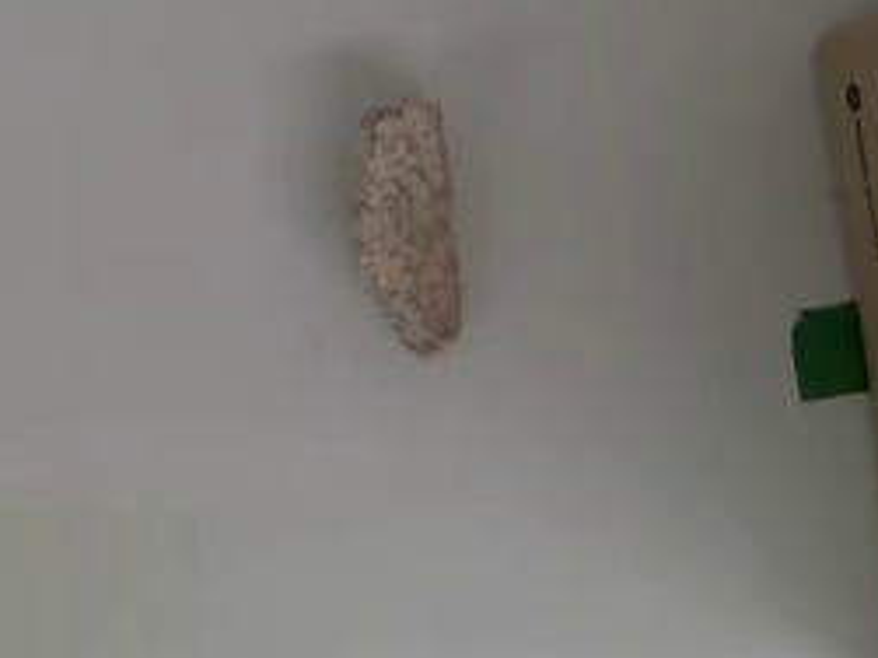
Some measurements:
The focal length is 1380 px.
Could you tell me how long the rock @ (407, 250) is in the real world? Answer: 6.5 centimetres
i need the depth for the rock @ (407, 250) Answer: 35.3 centimetres
